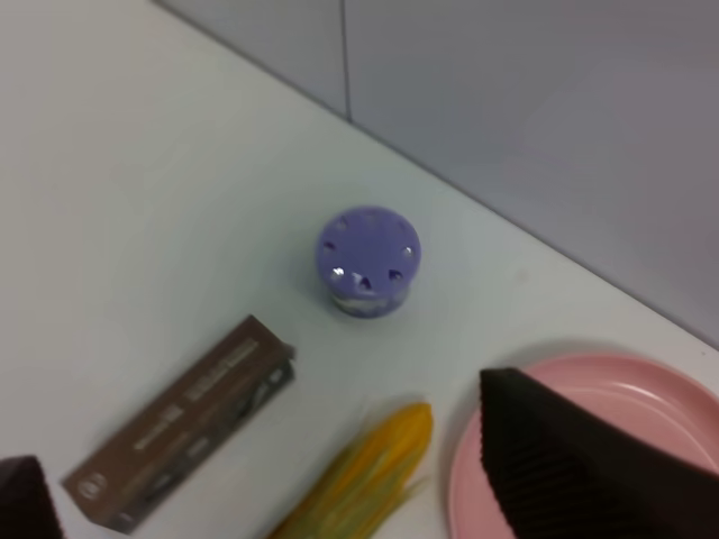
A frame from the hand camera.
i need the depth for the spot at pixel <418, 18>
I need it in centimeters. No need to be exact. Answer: 48 centimeters.
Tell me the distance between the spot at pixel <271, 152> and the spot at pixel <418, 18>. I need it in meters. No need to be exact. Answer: 0.20 meters.
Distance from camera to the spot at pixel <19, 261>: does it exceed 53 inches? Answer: No.
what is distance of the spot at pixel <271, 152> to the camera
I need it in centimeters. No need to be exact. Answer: 62 centimeters.
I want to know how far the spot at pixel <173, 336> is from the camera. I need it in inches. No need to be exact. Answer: 21 inches.
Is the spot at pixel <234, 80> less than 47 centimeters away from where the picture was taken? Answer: No.
